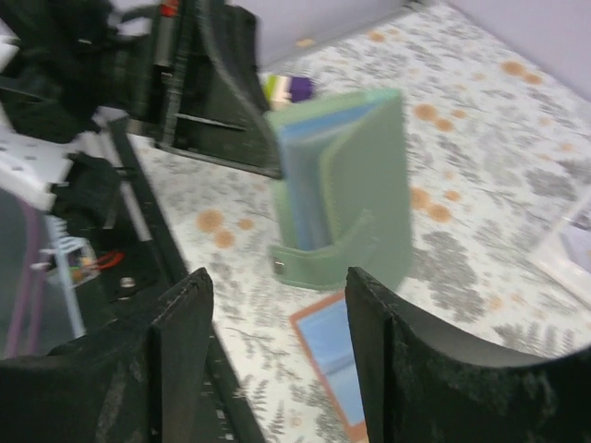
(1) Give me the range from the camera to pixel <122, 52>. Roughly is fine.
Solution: 11 in.
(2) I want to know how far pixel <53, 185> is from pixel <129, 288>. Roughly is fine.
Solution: 7 in.
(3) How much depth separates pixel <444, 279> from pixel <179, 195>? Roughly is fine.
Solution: 4 in.
